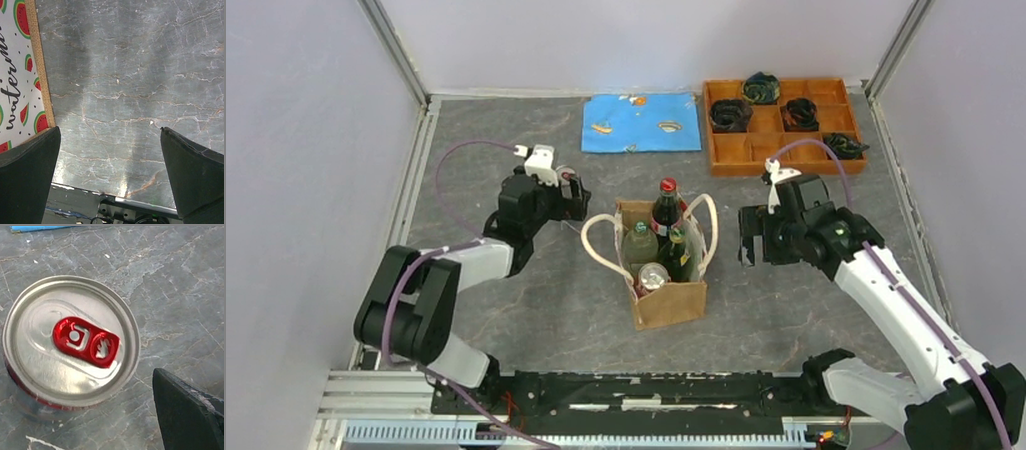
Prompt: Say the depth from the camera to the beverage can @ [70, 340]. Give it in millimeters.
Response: Around 100 mm.

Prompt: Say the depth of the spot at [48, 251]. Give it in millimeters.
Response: Around 265 mm.

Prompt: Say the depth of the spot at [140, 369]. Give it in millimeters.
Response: Around 252 mm.

